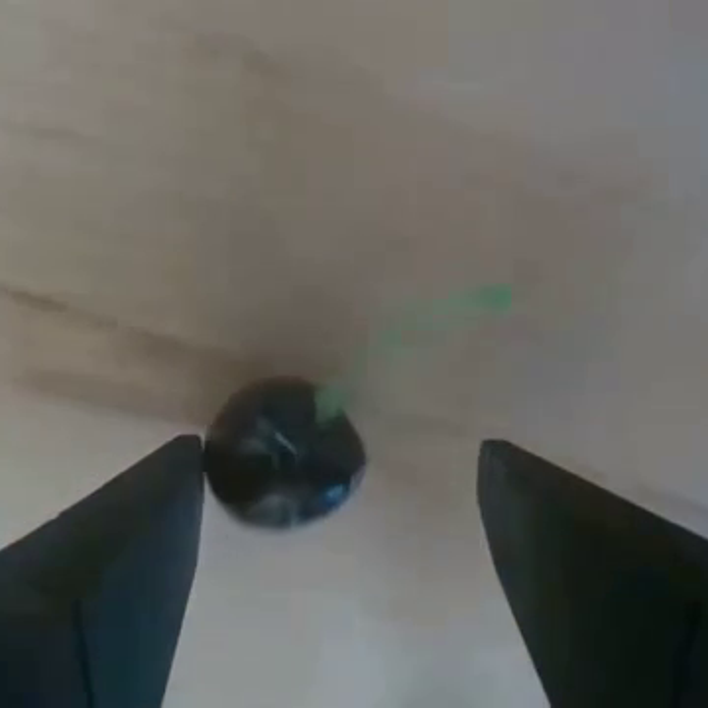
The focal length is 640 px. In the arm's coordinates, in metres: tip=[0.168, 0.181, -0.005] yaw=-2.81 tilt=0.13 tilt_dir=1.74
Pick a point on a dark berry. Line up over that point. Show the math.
Dark berry: pixel (282, 457)
Going straight down, the gripper lands at: (351, 460)
Error right in the picture ≈ -0.011 m
Error up in the picture ≈ 0.007 m
Picture right, in the arm's axes = (cos(yaw), sin(yaw)) = (cos(-2.81), sin(-2.81)) = (-0.946, -0.326)
Picture up, in the arm's axes = (-sin(yaw), cos(yaw)) = (0.326, -0.946)
Move = error right * picture right + error up * picture up = -0.011 * (-0.946, -0.326) + 0.007 * (0.326, -0.946) = (0.013, -0.003) m
New position = tip + move = (0.168, 0.181) + (0.013, -0.003) = (0.181, 0.178) m
Length of the move = sqrt(0.013^2 + (-0.003)^2) = 0.013 m
Lined up to begin with (within 0.02 m)? 0.013 < 0.02, so yes
